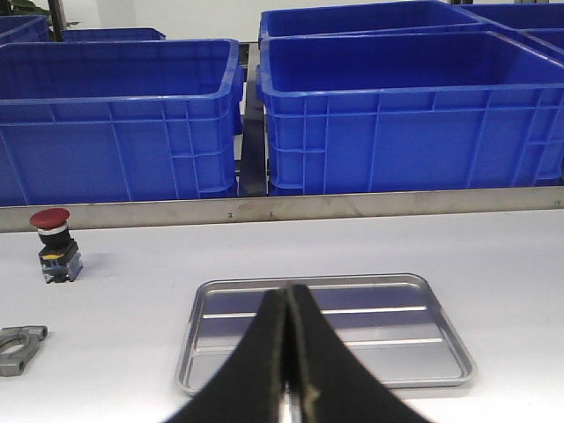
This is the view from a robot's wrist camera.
Point (25, 161) is how far from the camera, in inches? Digits only. 22.2
Depth of point (426, 216) from the viewer, in inches? Digits only. 23.9
Need to know if point (456, 68) is further from the camera than point (550, 169). Yes or no? yes
Camera distance of point (55, 222), in inches? Digits only. 18.0
